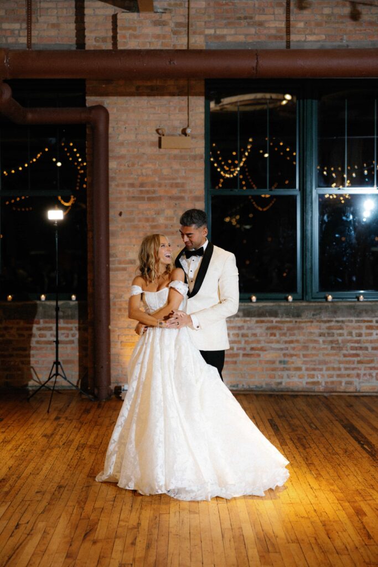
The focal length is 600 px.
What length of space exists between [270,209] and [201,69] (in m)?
1.70

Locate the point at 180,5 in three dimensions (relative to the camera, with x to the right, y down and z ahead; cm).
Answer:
(-8, -279, 603)

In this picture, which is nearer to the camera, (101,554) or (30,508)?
(101,554)

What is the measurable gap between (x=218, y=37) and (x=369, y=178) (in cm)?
214

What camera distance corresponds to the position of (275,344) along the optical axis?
6.24 m

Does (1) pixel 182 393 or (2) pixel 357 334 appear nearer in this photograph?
(1) pixel 182 393

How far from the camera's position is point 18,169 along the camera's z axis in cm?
648

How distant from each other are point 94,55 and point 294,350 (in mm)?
3465

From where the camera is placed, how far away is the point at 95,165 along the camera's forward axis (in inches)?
234

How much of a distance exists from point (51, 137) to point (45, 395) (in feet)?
8.99

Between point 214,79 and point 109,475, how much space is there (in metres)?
4.23

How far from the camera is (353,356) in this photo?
20.5 feet

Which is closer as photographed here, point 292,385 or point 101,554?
point 101,554

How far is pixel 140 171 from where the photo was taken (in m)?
6.16

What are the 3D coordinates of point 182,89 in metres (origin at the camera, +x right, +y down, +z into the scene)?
(-0.06, -1.98, 6.14)

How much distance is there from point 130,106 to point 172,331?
10.5 ft

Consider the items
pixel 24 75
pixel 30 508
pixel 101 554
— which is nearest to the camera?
pixel 101 554

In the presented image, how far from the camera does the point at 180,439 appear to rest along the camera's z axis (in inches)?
140

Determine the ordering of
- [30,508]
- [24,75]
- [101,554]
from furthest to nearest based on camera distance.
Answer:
[24,75] > [30,508] > [101,554]

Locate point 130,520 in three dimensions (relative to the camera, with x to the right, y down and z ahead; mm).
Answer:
(-323, 1302, 3303)

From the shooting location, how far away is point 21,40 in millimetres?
6184

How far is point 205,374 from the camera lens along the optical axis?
12.3ft

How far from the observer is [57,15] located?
242 inches
